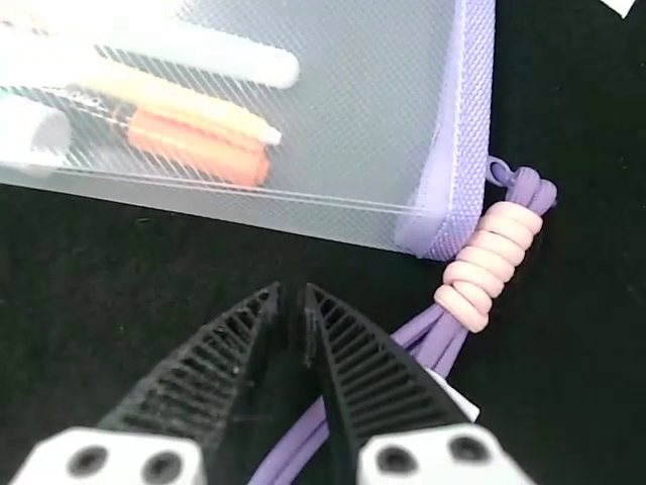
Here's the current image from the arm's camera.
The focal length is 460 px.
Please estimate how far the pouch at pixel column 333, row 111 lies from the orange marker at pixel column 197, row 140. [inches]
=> Best guess: 1.9 inches.
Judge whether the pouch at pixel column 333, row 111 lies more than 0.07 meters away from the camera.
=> Yep.
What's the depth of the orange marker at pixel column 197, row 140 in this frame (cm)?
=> Roughly 15.7 centimeters from the viewpoint.
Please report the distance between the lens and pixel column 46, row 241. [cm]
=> It's about 15.2 centimeters away.
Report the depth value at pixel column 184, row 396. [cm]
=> Its depth is about 9.3 centimeters.
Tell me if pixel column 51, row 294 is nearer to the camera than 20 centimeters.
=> Yep.
